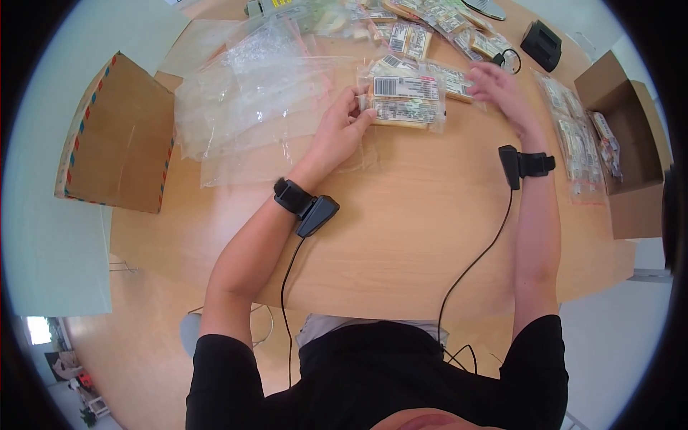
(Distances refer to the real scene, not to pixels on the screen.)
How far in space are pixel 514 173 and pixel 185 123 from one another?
611mm

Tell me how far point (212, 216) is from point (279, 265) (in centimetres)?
18.3

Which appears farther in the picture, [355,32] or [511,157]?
[355,32]

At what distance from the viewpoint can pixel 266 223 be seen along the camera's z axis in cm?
30.2

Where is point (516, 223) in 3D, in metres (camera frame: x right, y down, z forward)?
(0.299, 0.007, 0.290)

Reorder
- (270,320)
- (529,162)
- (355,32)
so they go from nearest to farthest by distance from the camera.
1. (529,162)
2. (355,32)
3. (270,320)

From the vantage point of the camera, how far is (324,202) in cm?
31.4

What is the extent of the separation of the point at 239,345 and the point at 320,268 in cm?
17.8

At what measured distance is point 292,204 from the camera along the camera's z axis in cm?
30.0

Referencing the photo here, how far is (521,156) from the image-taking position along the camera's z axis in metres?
0.249

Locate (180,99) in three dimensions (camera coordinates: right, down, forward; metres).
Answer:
(-0.370, -0.276, 0.353)

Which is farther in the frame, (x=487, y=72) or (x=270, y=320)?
(x=270, y=320)

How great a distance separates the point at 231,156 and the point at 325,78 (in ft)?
0.777

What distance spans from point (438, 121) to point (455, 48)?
9.72 inches

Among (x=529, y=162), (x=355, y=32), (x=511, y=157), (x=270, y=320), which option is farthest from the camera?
(x=270, y=320)

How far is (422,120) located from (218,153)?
36.4 cm

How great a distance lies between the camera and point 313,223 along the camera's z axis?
32.1cm

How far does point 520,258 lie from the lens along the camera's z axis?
0.285 meters

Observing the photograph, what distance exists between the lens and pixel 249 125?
36.6cm

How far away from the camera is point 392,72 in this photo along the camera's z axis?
0.356m

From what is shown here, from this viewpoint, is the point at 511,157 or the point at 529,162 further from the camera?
the point at 511,157

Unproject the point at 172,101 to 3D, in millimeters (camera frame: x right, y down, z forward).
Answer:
(-384, -268, 340)

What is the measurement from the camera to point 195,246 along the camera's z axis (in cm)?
40.3
